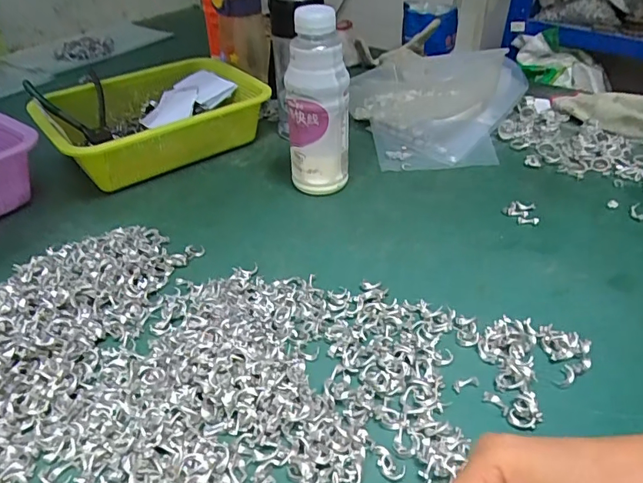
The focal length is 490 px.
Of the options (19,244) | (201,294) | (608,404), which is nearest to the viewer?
(608,404)

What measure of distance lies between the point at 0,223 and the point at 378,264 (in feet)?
1.34

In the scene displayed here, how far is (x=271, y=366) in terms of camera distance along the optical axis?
14.40 inches

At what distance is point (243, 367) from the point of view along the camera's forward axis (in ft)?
1.19

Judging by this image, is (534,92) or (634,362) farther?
(534,92)

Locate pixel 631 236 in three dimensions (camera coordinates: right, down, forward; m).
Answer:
(0.319, -0.005, 0.509)

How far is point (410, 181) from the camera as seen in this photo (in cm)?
60.4

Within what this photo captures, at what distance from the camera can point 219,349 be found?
0.38 m

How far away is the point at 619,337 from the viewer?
0.40m

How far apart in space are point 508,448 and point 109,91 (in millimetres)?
636

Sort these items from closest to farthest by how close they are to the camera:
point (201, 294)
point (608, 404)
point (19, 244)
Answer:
1. point (608, 404)
2. point (201, 294)
3. point (19, 244)

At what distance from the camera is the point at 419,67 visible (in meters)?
0.82

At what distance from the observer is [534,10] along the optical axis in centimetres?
188.9

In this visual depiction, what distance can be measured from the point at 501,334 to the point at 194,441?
0.804ft

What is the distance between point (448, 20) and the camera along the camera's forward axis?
1.94m

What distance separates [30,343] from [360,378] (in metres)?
0.25

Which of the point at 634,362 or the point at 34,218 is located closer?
the point at 634,362

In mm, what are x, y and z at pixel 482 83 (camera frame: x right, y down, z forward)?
(249, -244, 763)

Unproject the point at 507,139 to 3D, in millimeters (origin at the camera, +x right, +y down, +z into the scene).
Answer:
(256, -140, 680)

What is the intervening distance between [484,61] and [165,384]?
1.961 ft

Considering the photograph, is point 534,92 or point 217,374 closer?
point 217,374

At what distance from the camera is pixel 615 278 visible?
468 mm

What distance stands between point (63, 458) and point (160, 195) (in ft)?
1.04
